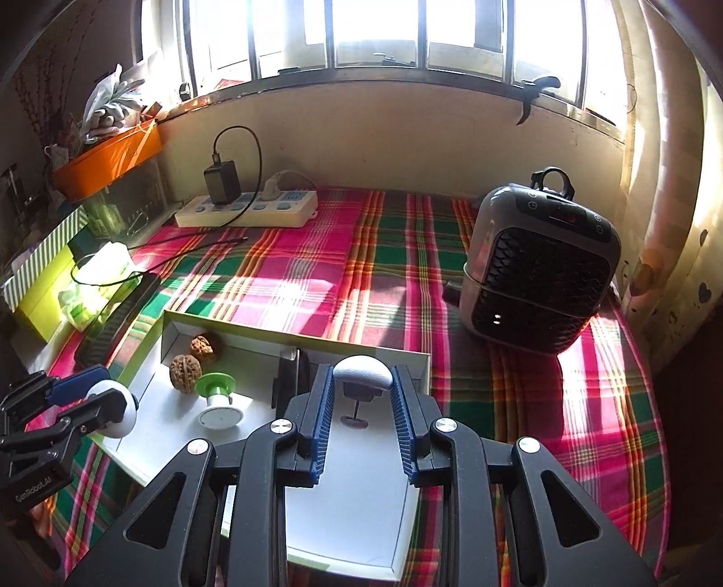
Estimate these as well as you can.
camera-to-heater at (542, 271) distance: 6 in.
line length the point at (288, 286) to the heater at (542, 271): 9 in.
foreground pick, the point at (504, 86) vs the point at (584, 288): The point at (584, 288).
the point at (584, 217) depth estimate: 5 in.
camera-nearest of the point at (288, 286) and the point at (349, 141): The point at (288, 286).
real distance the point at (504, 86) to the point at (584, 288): 14 in.
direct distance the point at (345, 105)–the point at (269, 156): 7 in.
